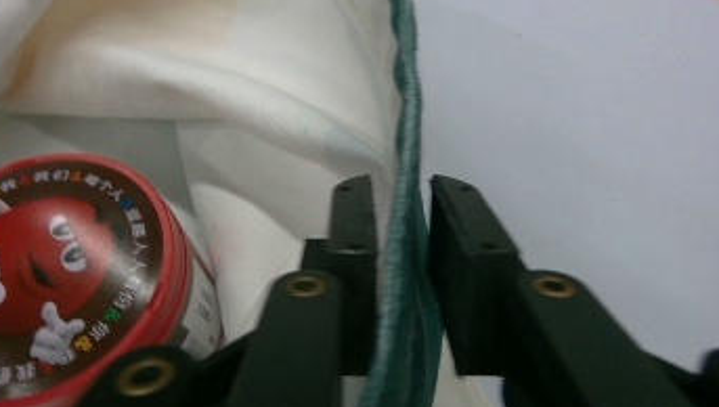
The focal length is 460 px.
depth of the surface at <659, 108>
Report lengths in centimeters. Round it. 25 centimeters
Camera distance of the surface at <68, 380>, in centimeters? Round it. 10 centimeters
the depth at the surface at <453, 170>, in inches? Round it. 9 inches
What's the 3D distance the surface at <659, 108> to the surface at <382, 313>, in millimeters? 245 millimeters
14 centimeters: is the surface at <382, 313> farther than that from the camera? nope
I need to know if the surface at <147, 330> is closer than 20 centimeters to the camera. yep
